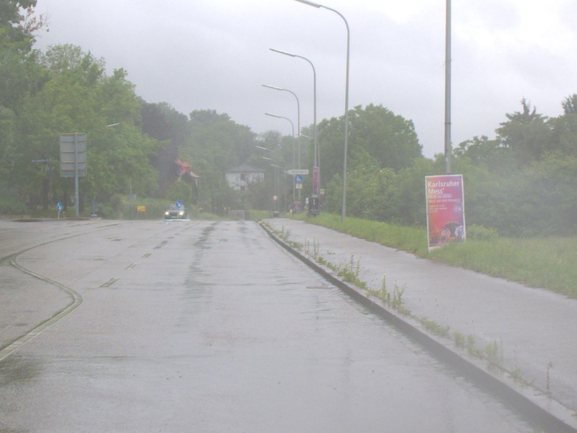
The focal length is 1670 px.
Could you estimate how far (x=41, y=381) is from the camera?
43.5 ft

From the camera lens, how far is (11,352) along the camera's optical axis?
50.2 feet

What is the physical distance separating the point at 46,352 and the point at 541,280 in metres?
10.2

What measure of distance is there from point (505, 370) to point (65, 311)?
8045mm

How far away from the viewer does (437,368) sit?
47.5 feet

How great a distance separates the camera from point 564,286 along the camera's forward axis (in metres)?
22.4

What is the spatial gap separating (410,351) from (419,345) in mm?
685

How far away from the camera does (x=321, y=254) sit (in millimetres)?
35623

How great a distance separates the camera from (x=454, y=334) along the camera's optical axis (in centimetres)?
1644

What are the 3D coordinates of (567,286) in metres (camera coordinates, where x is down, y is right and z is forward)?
(0.91, 3.68, 22.24)

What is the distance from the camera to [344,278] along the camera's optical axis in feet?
94.1

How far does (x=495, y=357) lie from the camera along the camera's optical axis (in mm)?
14254

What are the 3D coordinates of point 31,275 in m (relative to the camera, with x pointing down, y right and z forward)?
(1.00, -4.38, 28.34)

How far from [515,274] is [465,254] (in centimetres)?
578

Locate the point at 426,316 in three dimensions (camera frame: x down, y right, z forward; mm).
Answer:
(1115, 1538, 18717)

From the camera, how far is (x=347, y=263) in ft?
104

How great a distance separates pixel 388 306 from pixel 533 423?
9785mm
